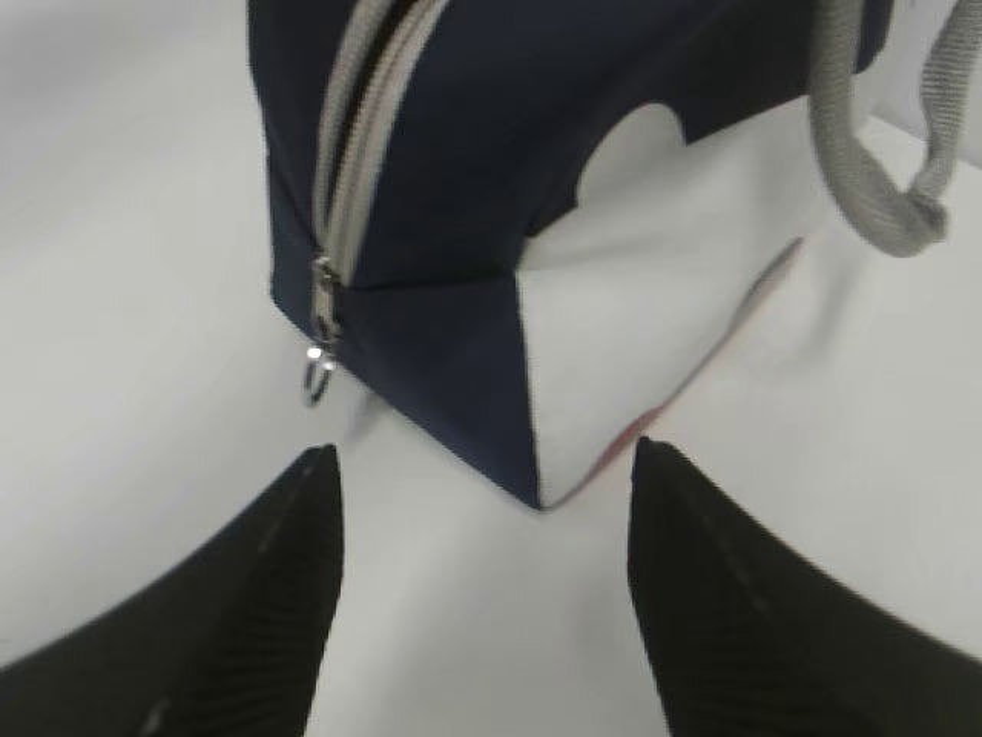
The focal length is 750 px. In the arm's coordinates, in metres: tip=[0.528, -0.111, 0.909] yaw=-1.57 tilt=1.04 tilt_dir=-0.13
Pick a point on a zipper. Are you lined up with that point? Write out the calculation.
Zipper: at (342, 206)
Where the gripper would land if it went straight down: (381, 678)
Gap right in the picture: about -0.029 m
Gap up in the picture: about 0.088 m
Picture right, in the arm's axes = (cos(yaw), sin(yaw)) = (cos(-1.57), sin(-1.57)) = (0.001, -1.000)
Picture up, in the arm's axes = (-sin(yaw), cos(yaw)) = (1.000, 0.001)
Move = gap right * picture right + gap up * picture up = -0.029 * (0.001, -1.000) + 0.088 * (1.000, 0.001) = (0.088, 0.029) m
Target = tip + move = (0.528, -0.111) + (0.088, 0.029) = (0.616, -0.082) m
Distance to move = sqrt(0.088^2 + 0.029^2) = 0.093 m
Lined up (within 0.02 m)? 0.093 >= 0.02, so no
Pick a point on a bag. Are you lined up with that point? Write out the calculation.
Bag: at (537, 200)
Where the gripper would land if it went straight down: (381, 678)
Gap right in the picture: about 0.019 m
Gap up in the picture: about 0.090 m
Picture right, in the arm's axes = (cos(yaw), sin(yaw)) = (cos(-1.57), sin(-1.57)) = (0.001, -1.000)
Picture up, in the arm's axes = (-sin(yaw), cos(yaw)) = (1.000, 0.001)
Move = gap right * picture right + gap up * picture up = 0.019 * (0.001, -1.000) + 0.090 * (1.000, 0.001) = (0.090, -0.019) m
Target = tip + move = (0.528, -0.111) + (0.090, -0.019) = (0.618, -0.130) m
Distance to move = sqrt(0.090^2 + (-0.019)^2) = 0.092 m
Lined up (within 0.02 m)? 0.092 >= 0.02, so no
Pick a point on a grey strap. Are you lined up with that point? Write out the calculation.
Grey strap: at (901, 223)
Where the gripper would land if it went straight down: (381, 678)
Gap right in the picture: about 0.127 m
Gap up in the picture: about 0.100 m
Picture right, in the arm's axes = (cos(yaw), sin(yaw)) = (cos(-1.57), sin(-1.57)) = (0.001, -1.000)
Picture up, in the arm's axes = (-sin(yaw), cos(yaw)) = (1.000, 0.001)
Move = gap right * picture right + gap up * picture up = 0.127 * (0.001, -1.000) + 0.100 * (1.000, 0.001) = (0.100, -0.127) m
Target = tip + move = (0.528, -0.111) + (0.100, -0.127) = (0.628, -0.238) m
Distance to move = sqrt(0.100^2 + (-0.127)^2) = 0.162 m
Lined up (within 0.02 m)? 0.162 >= 0.02, so no
